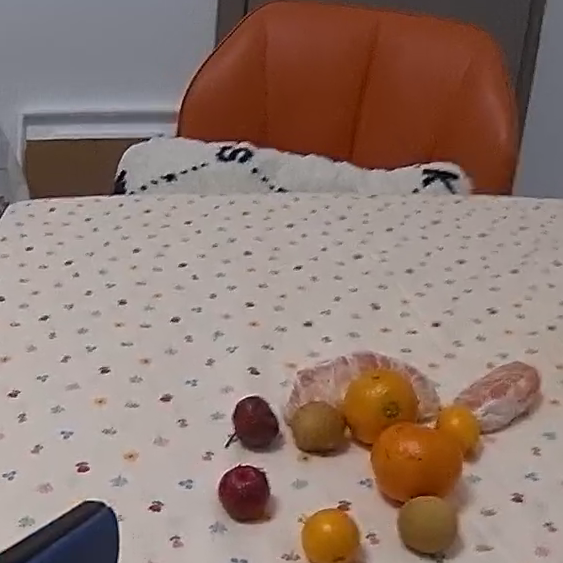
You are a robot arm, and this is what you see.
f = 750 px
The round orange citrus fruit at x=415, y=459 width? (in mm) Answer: Around 42 millimeters
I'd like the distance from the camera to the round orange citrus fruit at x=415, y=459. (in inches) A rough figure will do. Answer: Around 13 inches
